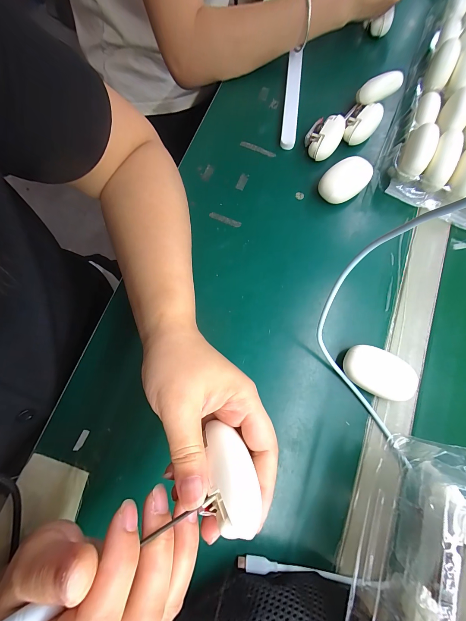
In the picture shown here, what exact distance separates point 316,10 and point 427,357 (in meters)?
0.423

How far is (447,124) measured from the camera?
0.302 metres

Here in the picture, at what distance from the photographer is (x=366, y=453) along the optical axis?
0.255 meters

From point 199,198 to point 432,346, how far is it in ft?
1.028

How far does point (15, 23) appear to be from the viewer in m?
0.219

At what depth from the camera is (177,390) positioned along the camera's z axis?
6.09 inches

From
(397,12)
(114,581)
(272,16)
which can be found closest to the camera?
(114,581)

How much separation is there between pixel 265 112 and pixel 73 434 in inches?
17.57

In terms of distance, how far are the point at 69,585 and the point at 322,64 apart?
58.3 centimetres

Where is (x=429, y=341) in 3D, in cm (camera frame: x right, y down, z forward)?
(21.4, 3.4, 28.2)

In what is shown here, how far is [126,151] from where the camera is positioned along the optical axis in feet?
0.769

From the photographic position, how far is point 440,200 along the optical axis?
0.993 feet

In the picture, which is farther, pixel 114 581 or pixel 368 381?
pixel 368 381

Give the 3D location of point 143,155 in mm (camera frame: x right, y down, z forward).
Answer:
(-82, -144, 239)

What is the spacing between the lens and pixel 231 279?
11.61 inches

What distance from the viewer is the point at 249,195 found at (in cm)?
32.0

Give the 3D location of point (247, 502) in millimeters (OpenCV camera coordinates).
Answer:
(8, 105, 142)

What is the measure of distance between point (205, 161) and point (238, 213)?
0.084 metres

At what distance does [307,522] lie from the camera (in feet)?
0.786

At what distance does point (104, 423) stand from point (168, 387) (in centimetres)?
14.6

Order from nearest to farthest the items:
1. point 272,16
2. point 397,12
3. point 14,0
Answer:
point 14,0, point 272,16, point 397,12

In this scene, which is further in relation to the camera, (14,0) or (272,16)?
(272,16)
